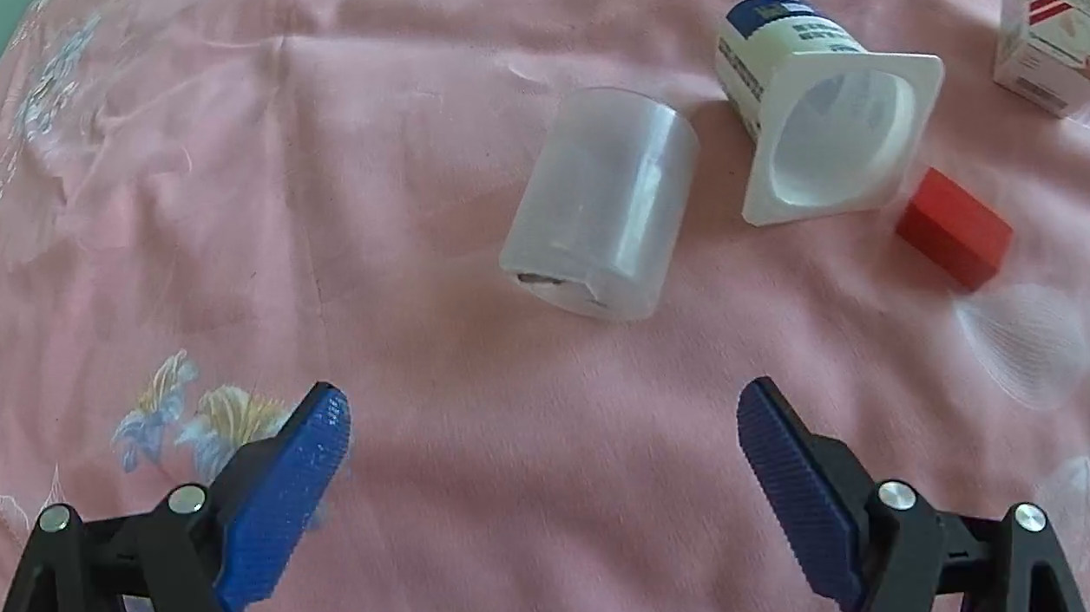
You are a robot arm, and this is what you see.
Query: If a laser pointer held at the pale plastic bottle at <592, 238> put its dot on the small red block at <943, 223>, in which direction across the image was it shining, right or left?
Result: Right.
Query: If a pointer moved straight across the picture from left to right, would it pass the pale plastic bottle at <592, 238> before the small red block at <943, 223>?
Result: Yes.
